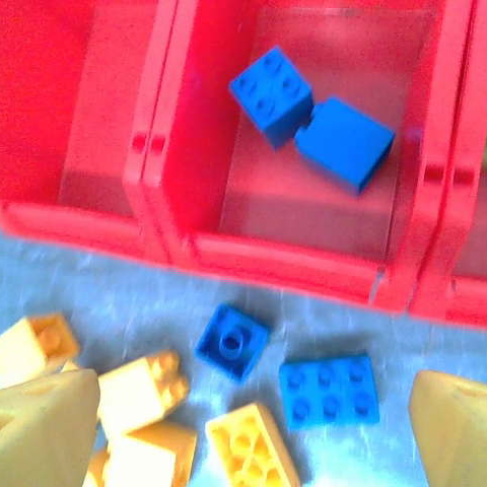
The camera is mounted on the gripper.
<question>Scanning this photo from bottom to top, which of the blue brick @ (272, 91) or the blue lego @ (233, 340) do you reach last?
Options: the blue brick | the blue lego</question>
<answer>the blue brick</answer>
<question>Cropping in from just one edge, from which edge, top or bottom, would the blue brick @ (272, 91) survive longer than the blue lego @ (233, 340)?
Options: bottom | top</question>
<answer>bottom</answer>
